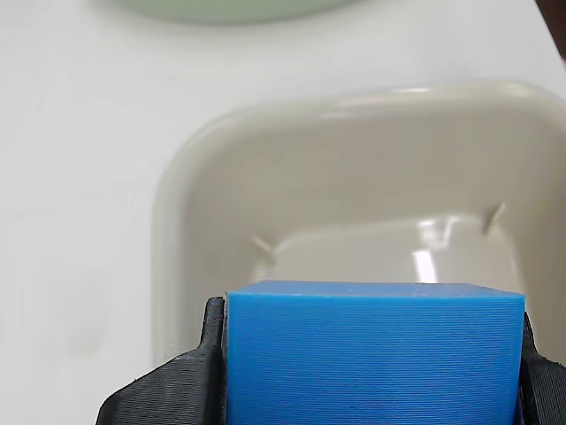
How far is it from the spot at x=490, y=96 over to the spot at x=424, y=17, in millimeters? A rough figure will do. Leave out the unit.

176

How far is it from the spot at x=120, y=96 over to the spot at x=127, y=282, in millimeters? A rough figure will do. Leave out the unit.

127

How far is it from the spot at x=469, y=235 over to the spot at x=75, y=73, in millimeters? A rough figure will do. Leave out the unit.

279

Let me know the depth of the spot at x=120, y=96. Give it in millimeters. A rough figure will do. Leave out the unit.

375

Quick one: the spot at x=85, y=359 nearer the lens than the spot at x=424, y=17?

yes

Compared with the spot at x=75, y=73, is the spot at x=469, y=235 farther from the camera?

no

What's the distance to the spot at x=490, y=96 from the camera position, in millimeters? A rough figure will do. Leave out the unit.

228

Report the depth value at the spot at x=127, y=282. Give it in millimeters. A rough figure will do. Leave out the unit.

324

